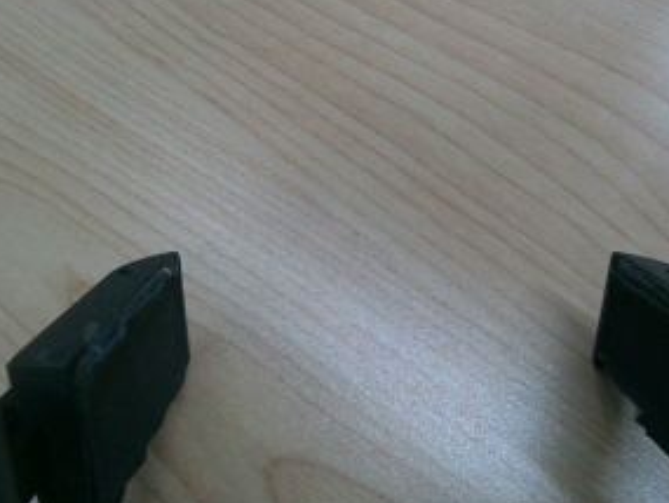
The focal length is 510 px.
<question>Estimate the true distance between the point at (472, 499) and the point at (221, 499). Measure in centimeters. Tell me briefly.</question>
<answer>approx 4.5 cm</answer>
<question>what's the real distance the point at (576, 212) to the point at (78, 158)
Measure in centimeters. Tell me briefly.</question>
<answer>Estimated: 12.1 cm.</answer>
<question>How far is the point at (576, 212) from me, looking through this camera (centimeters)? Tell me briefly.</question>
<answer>Depth: 11.7 cm.</answer>
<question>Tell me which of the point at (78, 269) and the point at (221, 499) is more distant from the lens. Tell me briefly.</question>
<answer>The point at (78, 269) is further away.</answer>
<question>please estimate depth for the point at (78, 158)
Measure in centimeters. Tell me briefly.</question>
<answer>12.8 cm.</answer>
